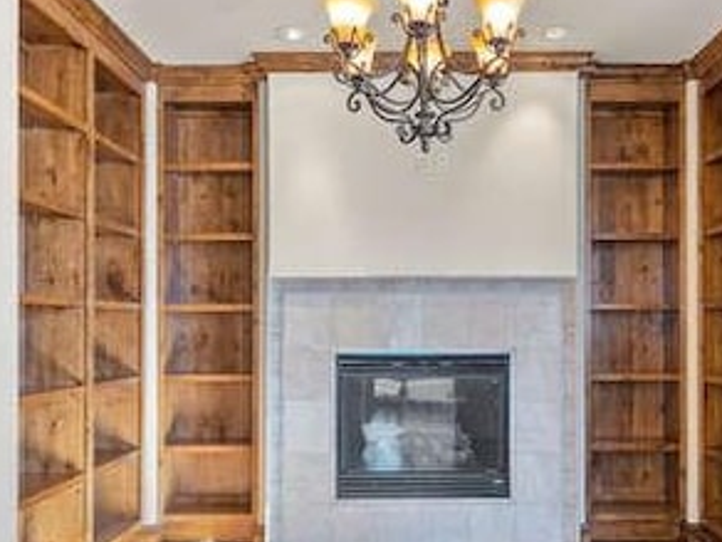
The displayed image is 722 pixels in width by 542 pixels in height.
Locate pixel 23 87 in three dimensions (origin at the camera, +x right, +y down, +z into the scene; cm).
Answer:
(-134, -73, 351)

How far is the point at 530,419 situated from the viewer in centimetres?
441

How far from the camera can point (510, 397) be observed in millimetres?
4442

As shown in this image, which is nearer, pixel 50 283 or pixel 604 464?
pixel 50 283

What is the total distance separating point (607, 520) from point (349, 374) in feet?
5.51

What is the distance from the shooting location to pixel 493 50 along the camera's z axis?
8.65ft

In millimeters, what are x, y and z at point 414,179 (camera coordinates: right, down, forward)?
(291, -481, 4483)

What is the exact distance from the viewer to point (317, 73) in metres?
4.55

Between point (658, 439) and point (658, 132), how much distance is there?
1793mm

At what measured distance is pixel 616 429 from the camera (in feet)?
15.7

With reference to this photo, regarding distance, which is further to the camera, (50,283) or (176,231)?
(176,231)

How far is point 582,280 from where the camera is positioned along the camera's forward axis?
4466 mm

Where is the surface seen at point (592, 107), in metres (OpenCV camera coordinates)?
(1.35, -0.94, 4.85)

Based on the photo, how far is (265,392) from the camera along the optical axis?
455cm

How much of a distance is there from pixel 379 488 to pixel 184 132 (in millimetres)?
2384

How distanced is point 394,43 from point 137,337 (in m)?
2.12

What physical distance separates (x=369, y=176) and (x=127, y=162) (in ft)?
4.43

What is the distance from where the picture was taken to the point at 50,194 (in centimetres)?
399

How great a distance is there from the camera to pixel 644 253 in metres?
4.82

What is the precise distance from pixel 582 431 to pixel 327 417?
1381 millimetres
